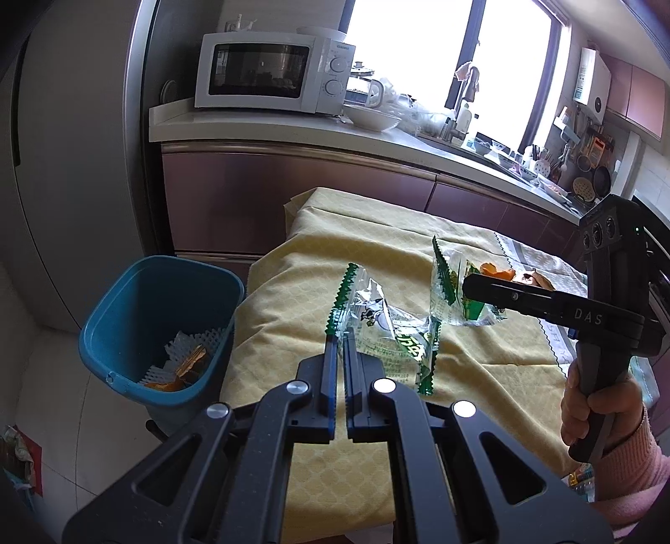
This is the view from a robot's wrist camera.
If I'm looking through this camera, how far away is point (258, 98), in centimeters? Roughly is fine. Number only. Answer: 58
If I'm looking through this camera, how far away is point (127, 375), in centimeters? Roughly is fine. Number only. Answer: 25
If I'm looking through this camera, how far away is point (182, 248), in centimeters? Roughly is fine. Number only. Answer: 64
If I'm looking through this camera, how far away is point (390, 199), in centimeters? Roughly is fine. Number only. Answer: 66
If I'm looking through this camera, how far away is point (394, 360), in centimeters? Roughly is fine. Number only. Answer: 11
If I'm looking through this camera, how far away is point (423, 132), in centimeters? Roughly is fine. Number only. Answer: 100
